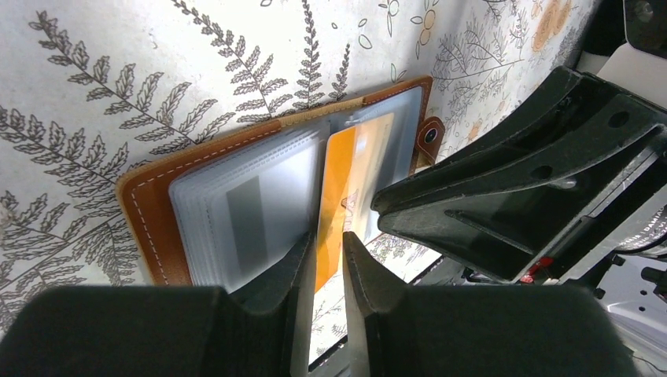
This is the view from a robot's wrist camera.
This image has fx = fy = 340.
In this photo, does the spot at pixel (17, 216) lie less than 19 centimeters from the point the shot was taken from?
Yes
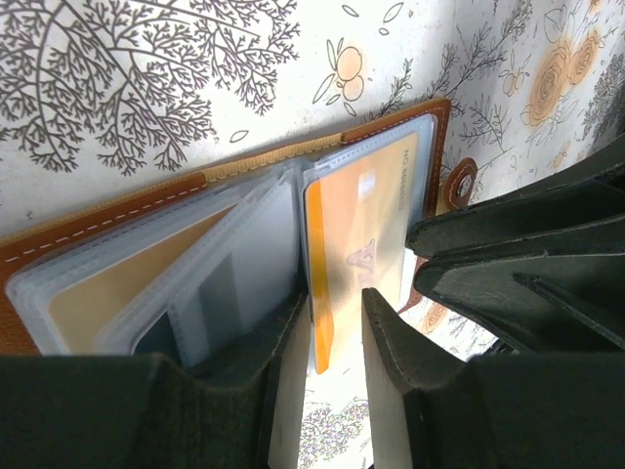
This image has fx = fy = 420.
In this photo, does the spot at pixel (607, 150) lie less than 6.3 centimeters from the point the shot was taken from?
No
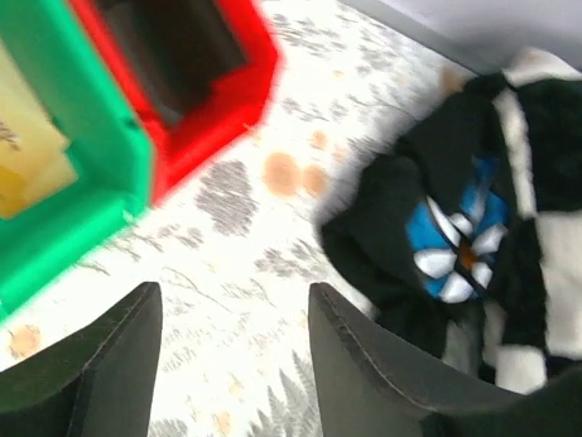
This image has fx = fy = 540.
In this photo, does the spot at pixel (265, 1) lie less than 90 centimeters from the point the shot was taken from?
Yes
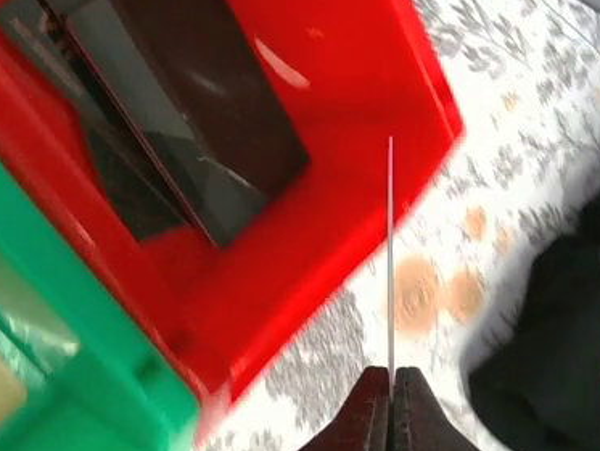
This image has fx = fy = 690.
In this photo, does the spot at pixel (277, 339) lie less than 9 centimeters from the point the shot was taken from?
No
